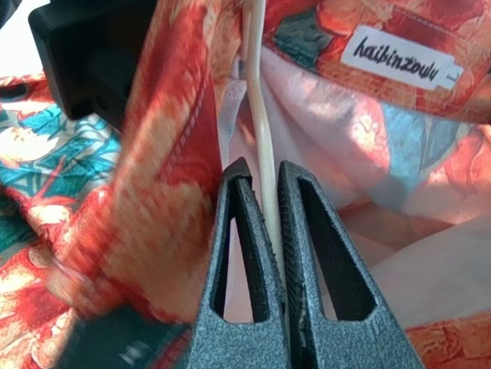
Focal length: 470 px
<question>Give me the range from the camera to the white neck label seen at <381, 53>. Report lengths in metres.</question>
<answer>Its depth is about 0.166 metres.</answer>
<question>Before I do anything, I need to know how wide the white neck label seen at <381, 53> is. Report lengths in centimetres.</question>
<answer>It's about 1.4 centimetres across.</answer>
